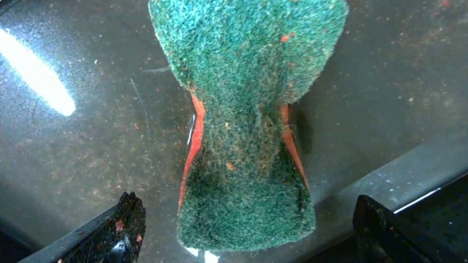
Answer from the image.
How far do I need to slide sideways to line up with the black tray @ (411, 77)? (Unit: inches) Format: JSON Count right as positive.
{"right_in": 2.8}
Along the approach direction, how far must the gripper still advance to reach the black tray @ (411, 77)? (Unit: inches) Format: JSON
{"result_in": 1.6}
Relative to the gripper's current aim, how far over and up or down is the sponge @ (244, 93)? (Unit: inches) Format: JSON Count right and down as positive.
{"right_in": 0.0, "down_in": -1.8}
How far above or below the gripper's pointing line does the black tray @ (411, 77) sit in the in-hand camera? (Unit: inches) Format: JSON Count down as positive.
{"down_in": -1.5}
